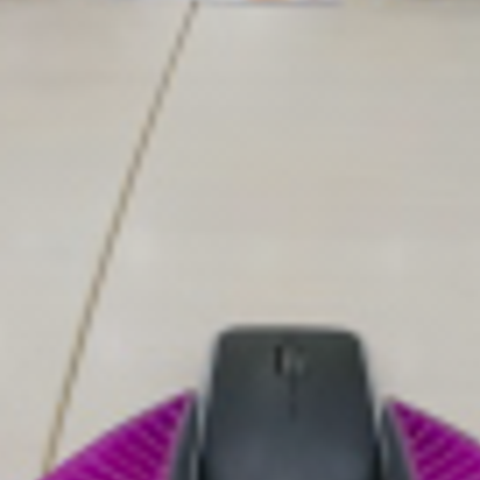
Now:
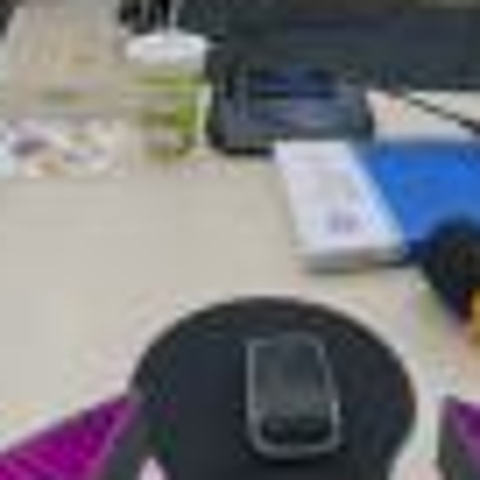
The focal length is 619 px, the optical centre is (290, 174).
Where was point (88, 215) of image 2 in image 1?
[339, 44]
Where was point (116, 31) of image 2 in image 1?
out of view
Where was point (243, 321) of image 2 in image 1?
out of view
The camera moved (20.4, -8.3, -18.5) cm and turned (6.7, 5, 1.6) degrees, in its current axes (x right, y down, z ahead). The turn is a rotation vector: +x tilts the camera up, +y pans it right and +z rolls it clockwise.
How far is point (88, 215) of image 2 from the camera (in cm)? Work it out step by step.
Match in image 1: (339, 44)
Lens distortion: too large to triangulate
Estimated depth ≈ 61.7 cm
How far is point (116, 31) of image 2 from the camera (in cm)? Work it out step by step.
Match in image 1: out of view, so can't triangulate
Estimated depth ≈ 83.3 cm
